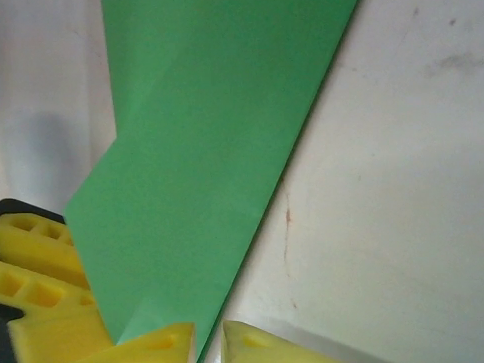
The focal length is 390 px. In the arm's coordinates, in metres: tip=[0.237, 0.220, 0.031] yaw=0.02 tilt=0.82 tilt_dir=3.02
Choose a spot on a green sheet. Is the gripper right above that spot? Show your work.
Green sheet: at (221, 48)
Spot straight below the gripper: (263, 306)
Gap right in the picture ≈ -0.016 m
Gap up in the picture ≈ 0.065 m
Picture right, in the arm's axes = (cos(yaw), sin(yaw)) = (cos(0.02), sin(0.02)) = (1.000, 0.020)
Picture up, in the arm's axes = (-sin(yaw), cos(yaw)) = (-0.020, 1.000)
Move = gap right × picture right + gap up × picture up = -0.016 × (1.000, 0.020) + 0.065 × (-0.020, 1.000) = (-0.017, 0.065) m
New position = tip + move = (0.237, 0.220) + (-0.017, 0.065) = (0.220, 0.285) m
Distance to move = √((-0.017)² + 0.065²) = 0.067 m
Lined up (within 0.02 m)? 0.067 ≥ 0.02, so no
